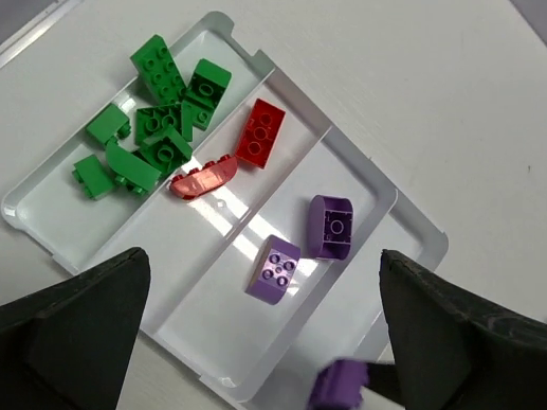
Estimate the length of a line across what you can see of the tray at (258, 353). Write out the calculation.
Real size ≈ 27.0 cm
Edges: (149, 335), (343, 135)
Size in the image = √((343 − 149)² + (335 − 135)²) = 279 px
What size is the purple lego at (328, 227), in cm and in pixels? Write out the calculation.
Real size ≈ 6.1 cm
Edges: (327, 257), (331, 197)
Size in the image = √((331 − 327)² + (257 − 197)²) = 60 px
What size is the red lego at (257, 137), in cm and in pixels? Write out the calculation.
Real size ≈ 6.3 cm
Edges: (248, 161), (271, 104)
Size in the image = √((271 − 248)² + (161 − 104)²) = 61 px
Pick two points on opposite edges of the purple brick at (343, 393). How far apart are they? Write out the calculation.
Real size ≈ 3.4 cm
Edges: (315, 384), (361, 399)
Size in the image = √((361 − 315)² + (399 − 384)²) = 48 px
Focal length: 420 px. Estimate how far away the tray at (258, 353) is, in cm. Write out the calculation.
Depth = focal length × real size / size in the image = 420 × 27.0 / 279 = 40.6 cm
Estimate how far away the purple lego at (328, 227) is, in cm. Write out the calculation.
Depth = focal length × real size / size in the image = 420 × 6.1 / 60 = 42.7 cm
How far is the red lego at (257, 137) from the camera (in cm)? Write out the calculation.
Depth = focal length × real size / size in the image = 420 × 6.3 / 61 = 43.4 cm
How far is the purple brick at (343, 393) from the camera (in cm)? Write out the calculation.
Depth = focal length × real size / size in the image = 420 × 3.4 / 48 = 29.8 cm
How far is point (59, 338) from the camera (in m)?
0.090
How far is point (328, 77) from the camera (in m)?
0.463
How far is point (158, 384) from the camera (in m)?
0.380
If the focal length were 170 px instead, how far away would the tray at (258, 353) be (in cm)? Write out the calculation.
Depth = focal length × real size / size in the image = 170 × 27.0 / 279 = 16.5 cm
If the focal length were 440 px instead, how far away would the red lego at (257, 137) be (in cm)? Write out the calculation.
Depth = focal length × real size / size in the image = 440 × 6.3 / 61 = 45.4 cm
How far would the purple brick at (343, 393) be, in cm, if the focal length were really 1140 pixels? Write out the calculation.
Depth = focal length × real size / size in the image = 1140 × 3.4 / 48 = 80.8 cm
